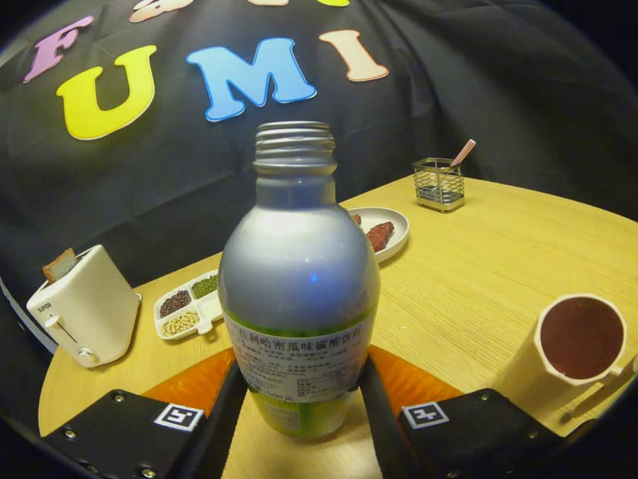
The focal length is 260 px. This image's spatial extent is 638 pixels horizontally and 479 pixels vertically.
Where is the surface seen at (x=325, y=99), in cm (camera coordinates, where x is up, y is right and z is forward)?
(45.6, 2.3, 64.2)

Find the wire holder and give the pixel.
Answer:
(438, 185)

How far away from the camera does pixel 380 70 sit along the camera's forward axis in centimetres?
68.8

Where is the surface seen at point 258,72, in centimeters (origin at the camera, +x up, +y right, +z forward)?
(50.3, -15.0, 53.5)

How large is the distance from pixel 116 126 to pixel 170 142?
0.156 m

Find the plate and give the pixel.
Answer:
(398,229)

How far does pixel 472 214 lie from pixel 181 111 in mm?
676

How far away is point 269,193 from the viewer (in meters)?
0.083

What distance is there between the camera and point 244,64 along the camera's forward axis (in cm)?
50.9

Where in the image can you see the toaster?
(85, 319)

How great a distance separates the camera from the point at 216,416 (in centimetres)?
6.9

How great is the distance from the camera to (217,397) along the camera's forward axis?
8.2cm

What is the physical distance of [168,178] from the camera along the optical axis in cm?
51.4

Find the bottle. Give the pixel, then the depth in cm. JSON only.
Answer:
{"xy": [299, 283], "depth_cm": 7.5}

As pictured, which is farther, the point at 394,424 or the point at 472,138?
the point at 472,138

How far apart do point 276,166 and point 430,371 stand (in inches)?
8.46

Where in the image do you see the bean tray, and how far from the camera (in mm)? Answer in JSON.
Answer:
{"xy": [189, 307], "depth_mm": 338}

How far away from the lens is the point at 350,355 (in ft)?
0.302

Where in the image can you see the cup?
(581, 339)

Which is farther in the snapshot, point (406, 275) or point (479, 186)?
point (479, 186)

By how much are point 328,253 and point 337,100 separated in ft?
2.457

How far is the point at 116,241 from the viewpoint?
484mm
